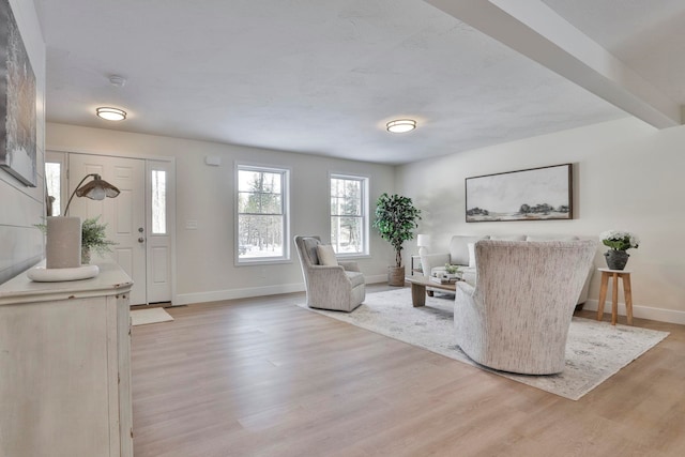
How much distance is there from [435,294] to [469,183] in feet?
6.49

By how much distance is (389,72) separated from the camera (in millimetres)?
3139

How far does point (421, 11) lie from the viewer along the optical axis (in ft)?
7.41

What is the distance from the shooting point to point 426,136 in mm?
5289

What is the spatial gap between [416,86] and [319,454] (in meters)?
3.08

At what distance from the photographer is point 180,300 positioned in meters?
5.22

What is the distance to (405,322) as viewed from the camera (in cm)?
407

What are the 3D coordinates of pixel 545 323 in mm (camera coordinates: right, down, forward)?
(1393, 654, 2488)

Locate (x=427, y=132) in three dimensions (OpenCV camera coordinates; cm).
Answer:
(119, -135, 507)

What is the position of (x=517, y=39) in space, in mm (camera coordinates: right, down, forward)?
(1055, -1142, 2184)

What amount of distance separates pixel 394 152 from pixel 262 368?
15.0ft

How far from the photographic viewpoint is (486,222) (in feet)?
19.5

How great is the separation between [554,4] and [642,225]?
11.2 ft

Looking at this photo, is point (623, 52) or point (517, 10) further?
point (623, 52)

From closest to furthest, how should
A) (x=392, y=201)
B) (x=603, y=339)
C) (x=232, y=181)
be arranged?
(x=603, y=339) → (x=232, y=181) → (x=392, y=201)

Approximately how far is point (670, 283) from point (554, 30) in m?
3.60

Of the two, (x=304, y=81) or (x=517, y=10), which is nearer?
(x=517, y=10)

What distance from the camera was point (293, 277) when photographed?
248 inches

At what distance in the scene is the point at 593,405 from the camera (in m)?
2.18

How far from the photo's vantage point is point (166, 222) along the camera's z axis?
17.1ft

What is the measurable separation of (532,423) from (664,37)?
9.36ft

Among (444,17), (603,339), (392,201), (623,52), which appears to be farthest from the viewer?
(392,201)

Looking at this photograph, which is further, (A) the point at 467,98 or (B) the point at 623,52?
(A) the point at 467,98
